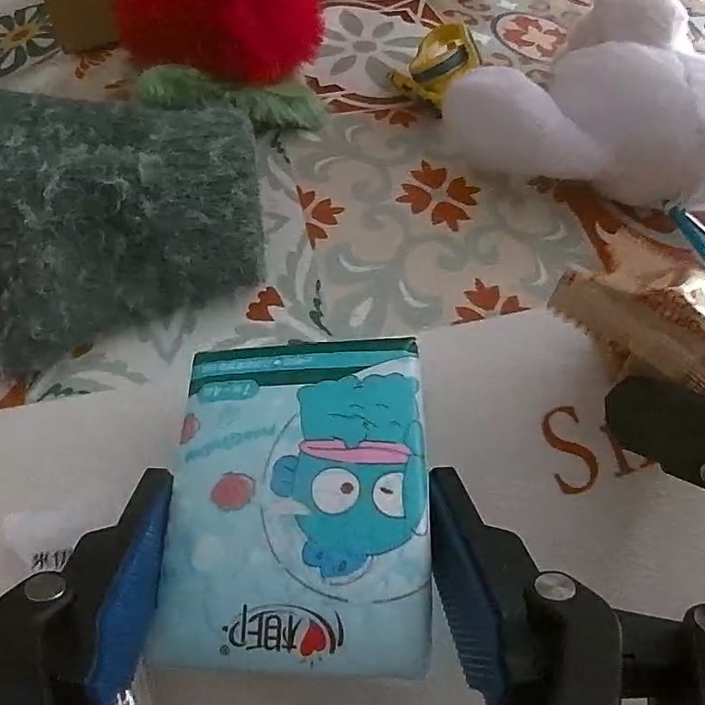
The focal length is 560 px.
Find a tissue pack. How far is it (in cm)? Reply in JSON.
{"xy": [296, 555], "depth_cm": 9.5}
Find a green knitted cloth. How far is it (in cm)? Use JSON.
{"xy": [58, 222], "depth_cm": 14.9}
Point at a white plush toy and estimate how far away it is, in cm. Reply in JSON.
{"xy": [636, 115], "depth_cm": 14.0}
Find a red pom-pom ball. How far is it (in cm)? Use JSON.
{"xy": [225, 0], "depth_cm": 15.7}
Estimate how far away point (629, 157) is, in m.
0.146
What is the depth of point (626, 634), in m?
0.066
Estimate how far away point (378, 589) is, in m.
0.090
